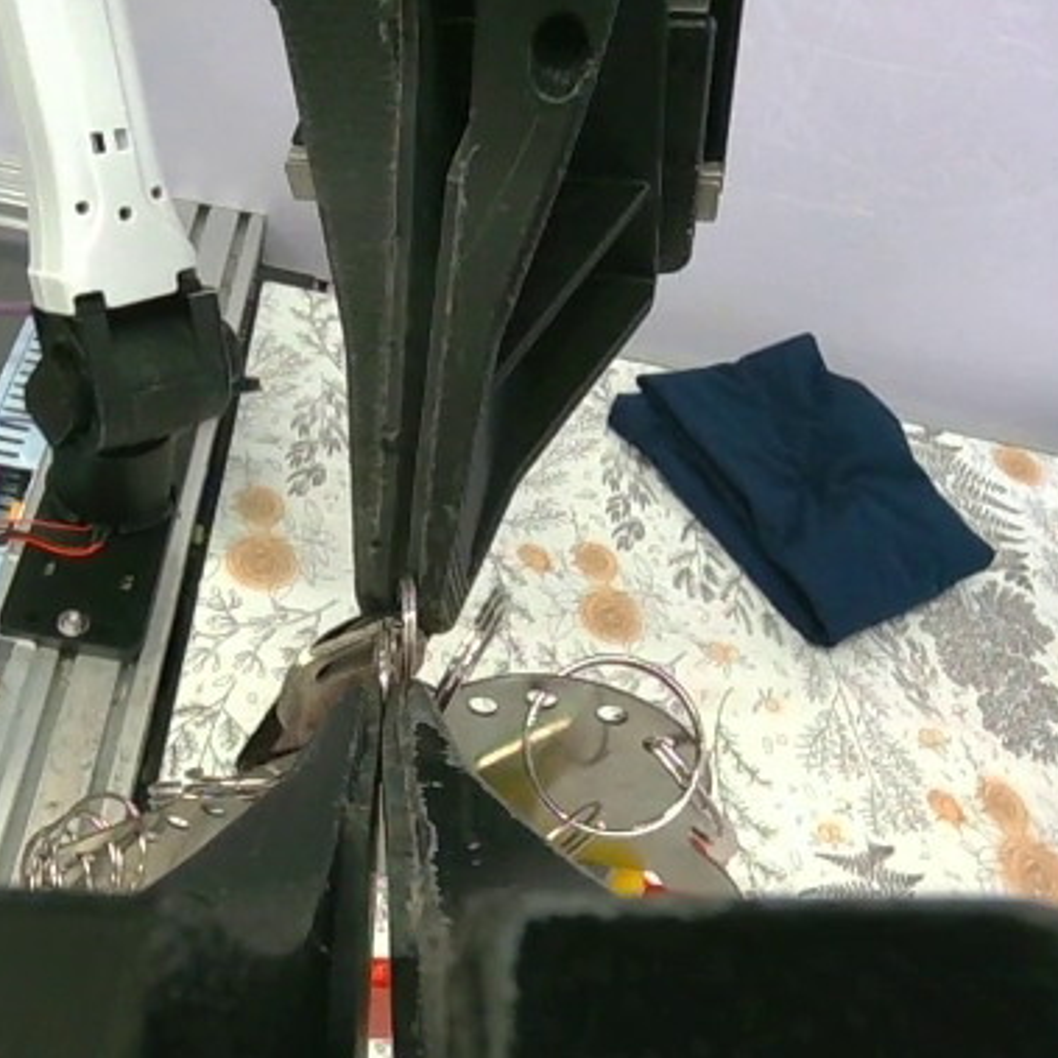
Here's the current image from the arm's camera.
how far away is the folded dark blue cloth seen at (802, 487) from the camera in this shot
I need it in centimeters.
About 69.7 centimeters
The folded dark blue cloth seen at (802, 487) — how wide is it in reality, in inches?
About 8.2 inches
